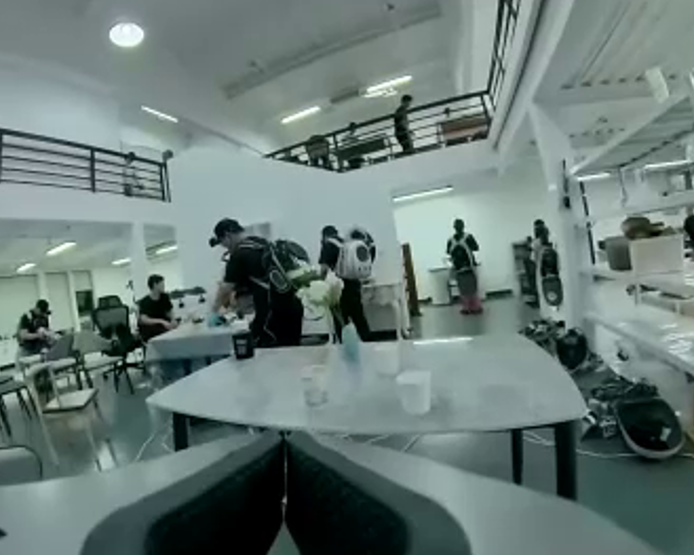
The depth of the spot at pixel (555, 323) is 316.4 cm.
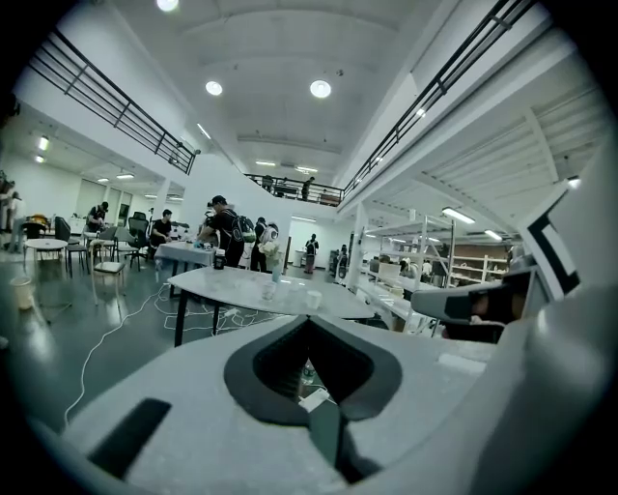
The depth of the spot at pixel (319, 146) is 590.9 cm.
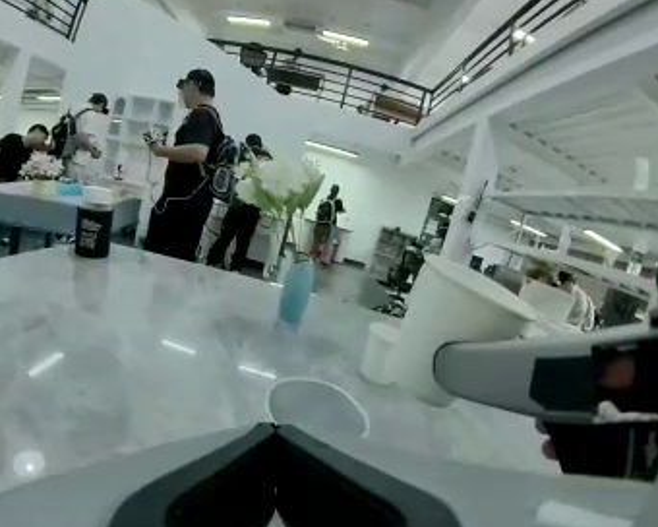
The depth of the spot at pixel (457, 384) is 13.2 cm.
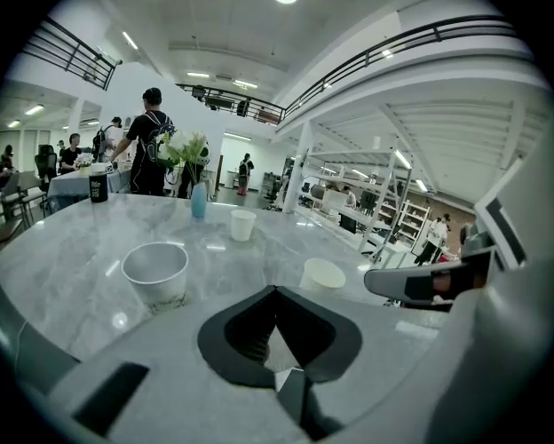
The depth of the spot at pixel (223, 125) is 303.4 cm.
